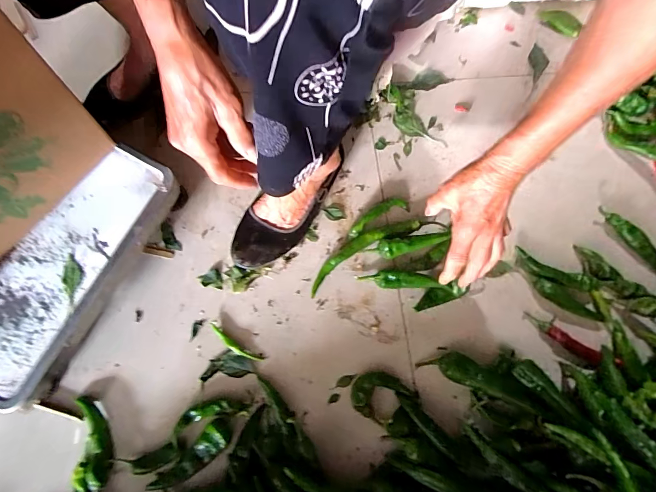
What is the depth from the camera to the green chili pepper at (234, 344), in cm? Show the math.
Edge pixels: (210, 324), (262, 360)
Actual size across the view: about 8.9 cm
Apparent size = sqrt((262 - 210)^2 + (360 - 324)^2) = 63 px
Focal length: about 360 px
Depth = focal length * actual size / apparent size = 360 * 8.9 / 63 = 50.9 cm
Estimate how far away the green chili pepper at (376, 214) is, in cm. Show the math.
Edge pixels: (348, 233), (407, 202)
Actual size across the view: about 10.3 cm
Apparent size = sqrt((407 - 348)^2 + (233 - 202)^2) = 67 px
Depth = focal length * actual size / apparent size = 360 * 10.3 / 67 = 55.3 cm
